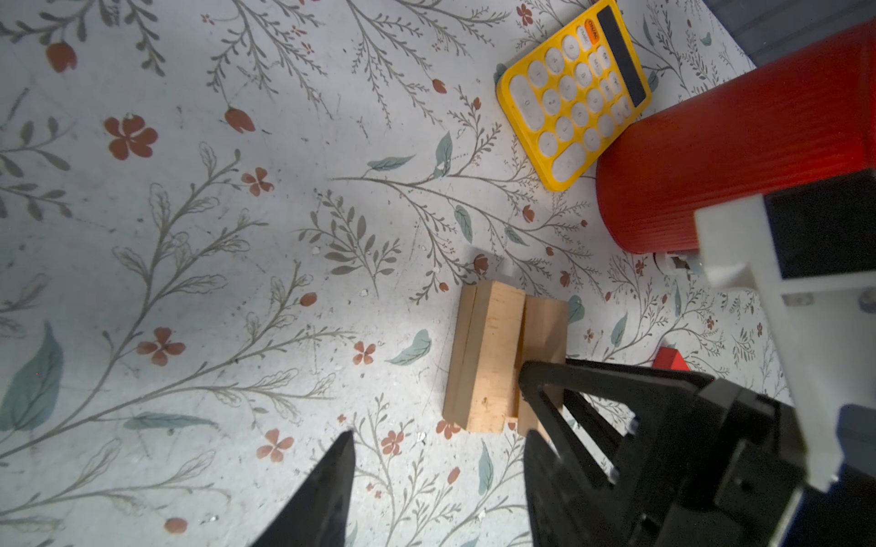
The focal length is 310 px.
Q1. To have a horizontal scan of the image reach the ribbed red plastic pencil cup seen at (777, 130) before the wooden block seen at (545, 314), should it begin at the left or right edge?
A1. Right.

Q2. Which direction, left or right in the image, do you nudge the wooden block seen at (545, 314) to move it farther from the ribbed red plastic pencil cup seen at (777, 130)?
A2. Left.

